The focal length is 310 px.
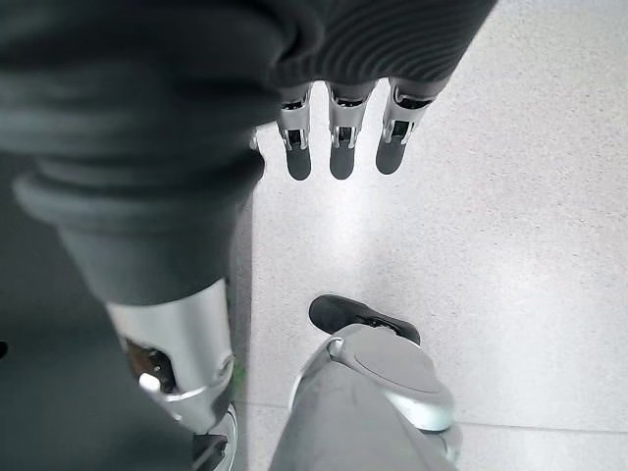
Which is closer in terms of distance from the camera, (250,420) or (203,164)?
(203,164)

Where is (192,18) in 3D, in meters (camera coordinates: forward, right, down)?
(0.042, -0.014, -0.032)

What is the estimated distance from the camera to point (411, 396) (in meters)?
0.204

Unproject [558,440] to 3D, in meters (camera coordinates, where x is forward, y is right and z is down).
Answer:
(0.449, 0.381, 0.278)

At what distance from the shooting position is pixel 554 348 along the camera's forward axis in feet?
1.509

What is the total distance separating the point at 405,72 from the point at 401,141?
7.4 cm

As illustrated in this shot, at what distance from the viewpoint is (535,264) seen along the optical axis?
0.475m

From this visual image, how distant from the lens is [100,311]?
0.853ft

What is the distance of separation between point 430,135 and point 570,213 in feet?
0.792

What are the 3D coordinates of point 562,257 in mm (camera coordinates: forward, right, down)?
(468, 398, 11)

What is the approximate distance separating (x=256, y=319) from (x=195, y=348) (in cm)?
48.4

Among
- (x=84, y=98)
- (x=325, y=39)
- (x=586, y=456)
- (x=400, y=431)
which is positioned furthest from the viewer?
(x=586, y=456)

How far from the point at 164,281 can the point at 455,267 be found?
1.686ft

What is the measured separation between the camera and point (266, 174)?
0.575 metres

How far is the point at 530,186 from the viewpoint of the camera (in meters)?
0.485

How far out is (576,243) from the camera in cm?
46.6

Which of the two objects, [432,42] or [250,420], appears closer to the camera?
[432,42]

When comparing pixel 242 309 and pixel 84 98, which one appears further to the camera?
pixel 242 309

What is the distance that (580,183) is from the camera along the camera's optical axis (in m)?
0.471

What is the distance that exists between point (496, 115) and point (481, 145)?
0.055 m

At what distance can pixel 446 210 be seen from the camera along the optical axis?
506mm

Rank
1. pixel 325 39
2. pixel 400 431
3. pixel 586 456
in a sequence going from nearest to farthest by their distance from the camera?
1. pixel 325 39
2. pixel 400 431
3. pixel 586 456

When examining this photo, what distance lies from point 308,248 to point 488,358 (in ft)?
1.078
